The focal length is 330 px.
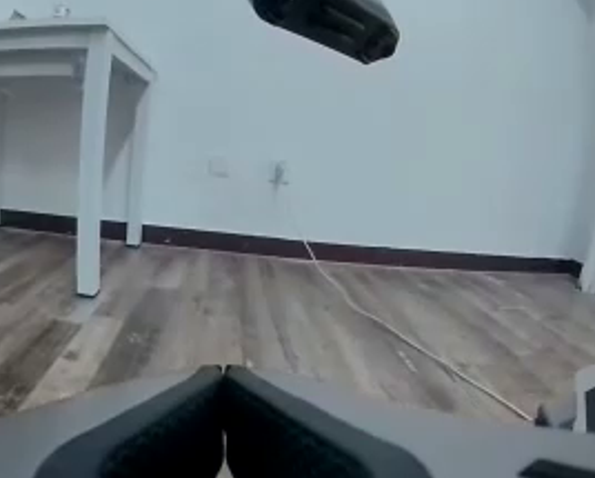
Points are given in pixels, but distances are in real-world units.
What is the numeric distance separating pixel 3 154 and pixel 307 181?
4.535 feet

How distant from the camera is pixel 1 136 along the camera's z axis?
106.4 centimetres

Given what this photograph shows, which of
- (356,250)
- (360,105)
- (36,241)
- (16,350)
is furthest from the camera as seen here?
(356,250)

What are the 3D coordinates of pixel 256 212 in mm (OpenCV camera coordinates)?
(-172, -112, 1420)

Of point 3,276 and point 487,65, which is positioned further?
point 487,65

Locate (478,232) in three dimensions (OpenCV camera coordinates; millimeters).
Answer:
(934, -19, 1707)

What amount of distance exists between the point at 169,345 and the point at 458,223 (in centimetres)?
147.5

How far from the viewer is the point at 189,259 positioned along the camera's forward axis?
1.26 metres

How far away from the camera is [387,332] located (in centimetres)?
97.6

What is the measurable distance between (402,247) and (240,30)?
1.22 m

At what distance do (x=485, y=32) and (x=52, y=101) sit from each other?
6.750 ft

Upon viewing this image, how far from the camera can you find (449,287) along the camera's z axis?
141.4 centimetres

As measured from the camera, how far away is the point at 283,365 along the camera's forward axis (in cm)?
73.5

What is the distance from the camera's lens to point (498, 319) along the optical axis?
3.788 feet

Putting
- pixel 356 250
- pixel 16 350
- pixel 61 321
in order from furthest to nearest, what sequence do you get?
pixel 356 250
pixel 61 321
pixel 16 350

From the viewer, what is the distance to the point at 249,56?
1.23 metres

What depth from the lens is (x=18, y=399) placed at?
42.8cm

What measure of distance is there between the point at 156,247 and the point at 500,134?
68.25 inches

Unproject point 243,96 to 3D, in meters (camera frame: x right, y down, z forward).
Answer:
(-0.206, -0.577, 1.271)

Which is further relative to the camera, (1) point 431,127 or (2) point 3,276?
(1) point 431,127

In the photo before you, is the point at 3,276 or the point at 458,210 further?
the point at 458,210

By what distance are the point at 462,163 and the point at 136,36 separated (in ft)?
5.20

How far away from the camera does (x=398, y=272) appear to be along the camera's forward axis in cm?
152.9
